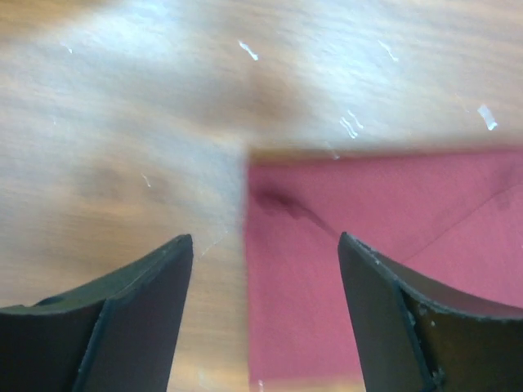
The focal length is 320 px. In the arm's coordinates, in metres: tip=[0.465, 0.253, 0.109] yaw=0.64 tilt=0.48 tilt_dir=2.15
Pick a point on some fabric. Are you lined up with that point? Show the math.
Fabric: pixel (442, 214)
Spot straight below the gripper: (262, 179)
Offset right in the image ≈ 0.140 m
Offset up in the image ≈ -0.032 m
Image right, in the arm's axes = (cos(yaw), sin(yaw)) = (cos(0.64), sin(0.64)) = (0.802, 0.597)
Image up, in the arm's axes = (-sin(yaw), cos(yaw)) = (-0.597, 0.802)
Move = offset right × image right + offset up × image up = 0.140 × (0.802, 0.597) + (-0.032) × (-0.597, 0.802) = (0.131, 0.058) m
Goal = tip + move = (0.465, 0.253) + (0.131, 0.058) = (0.596, 0.311) m
Distance to move = √(0.131² + 0.058²) = 0.143 m
Lined up (within 0.02 m)? 0.143 ≥ 0.02, so no
